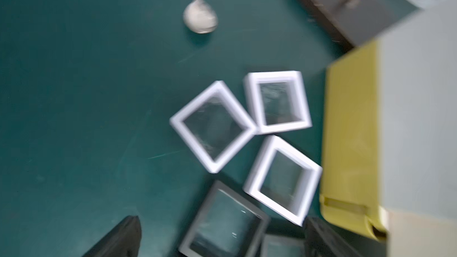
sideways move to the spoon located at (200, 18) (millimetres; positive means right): -26
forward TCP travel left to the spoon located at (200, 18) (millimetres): 191
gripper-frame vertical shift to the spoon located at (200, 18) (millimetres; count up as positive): 92
